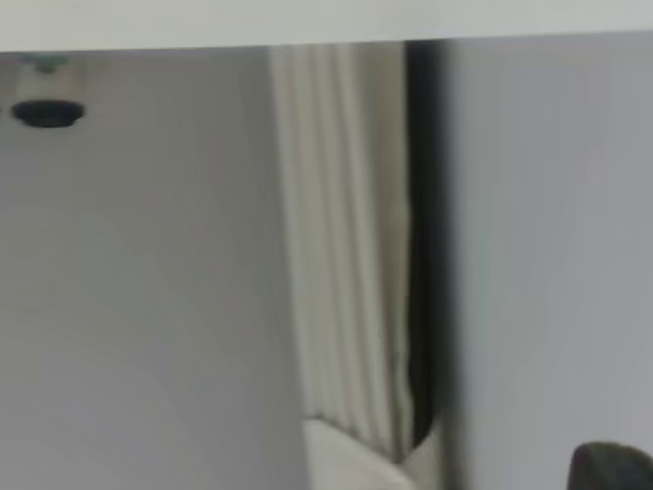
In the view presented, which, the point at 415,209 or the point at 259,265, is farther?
the point at 259,265

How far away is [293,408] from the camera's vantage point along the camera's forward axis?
1.455 m

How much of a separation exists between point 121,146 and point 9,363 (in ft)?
1.085

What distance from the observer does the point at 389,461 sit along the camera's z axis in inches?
49.47

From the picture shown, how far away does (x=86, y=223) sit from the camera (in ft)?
4.752

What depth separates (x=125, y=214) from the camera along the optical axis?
4.775ft

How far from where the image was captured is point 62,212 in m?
1.446

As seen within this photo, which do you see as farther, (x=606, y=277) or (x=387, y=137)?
(x=387, y=137)

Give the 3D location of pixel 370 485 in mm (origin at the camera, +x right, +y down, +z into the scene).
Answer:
(52, 289, 1281)

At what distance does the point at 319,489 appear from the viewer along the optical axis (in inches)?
52.80

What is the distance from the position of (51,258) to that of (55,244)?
20 millimetres

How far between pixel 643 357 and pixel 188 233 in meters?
0.808

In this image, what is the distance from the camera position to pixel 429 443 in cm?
128.2

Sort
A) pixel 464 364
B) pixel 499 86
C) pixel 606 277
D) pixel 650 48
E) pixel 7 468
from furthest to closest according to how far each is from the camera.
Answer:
pixel 7 468 → pixel 464 364 → pixel 499 86 → pixel 606 277 → pixel 650 48

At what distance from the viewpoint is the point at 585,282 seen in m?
0.857

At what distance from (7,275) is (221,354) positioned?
30.7 cm

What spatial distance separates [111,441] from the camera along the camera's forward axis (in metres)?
1.424

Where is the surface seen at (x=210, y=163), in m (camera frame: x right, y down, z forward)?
(-0.159, -0.113, 1.475)

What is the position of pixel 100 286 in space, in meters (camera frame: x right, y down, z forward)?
(-0.307, 0.056, 1.442)

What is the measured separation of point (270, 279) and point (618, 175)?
2.448ft

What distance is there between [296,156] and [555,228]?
0.507 metres

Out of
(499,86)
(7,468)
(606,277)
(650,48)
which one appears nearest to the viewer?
(650,48)

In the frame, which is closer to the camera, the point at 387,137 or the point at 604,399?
the point at 604,399
